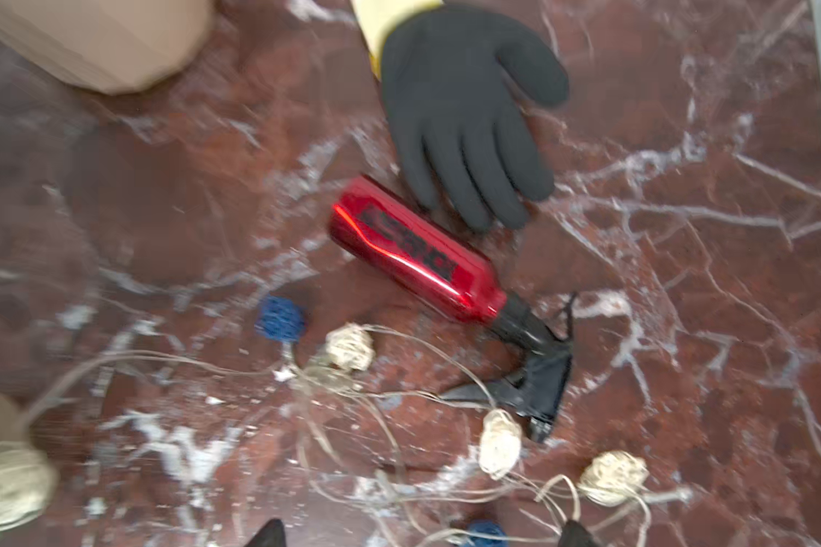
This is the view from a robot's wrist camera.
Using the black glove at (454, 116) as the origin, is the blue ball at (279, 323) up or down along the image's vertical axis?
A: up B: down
B

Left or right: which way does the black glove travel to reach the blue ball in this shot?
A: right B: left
B

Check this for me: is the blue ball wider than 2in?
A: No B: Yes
A

